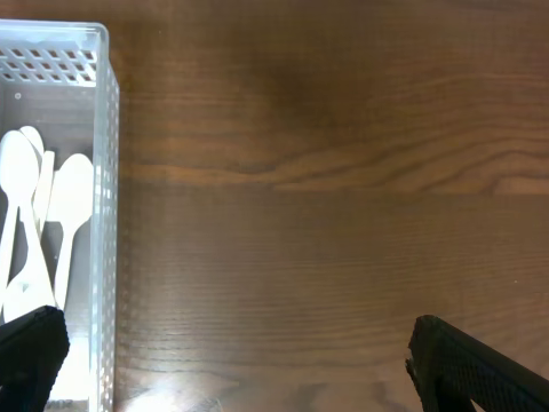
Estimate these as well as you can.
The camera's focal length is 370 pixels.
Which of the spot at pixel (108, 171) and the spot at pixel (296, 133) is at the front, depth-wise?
The spot at pixel (108, 171)
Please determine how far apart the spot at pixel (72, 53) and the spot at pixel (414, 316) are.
379 millimeters
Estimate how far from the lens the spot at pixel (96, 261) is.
242 millimeters
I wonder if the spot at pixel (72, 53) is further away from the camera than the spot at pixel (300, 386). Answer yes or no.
No
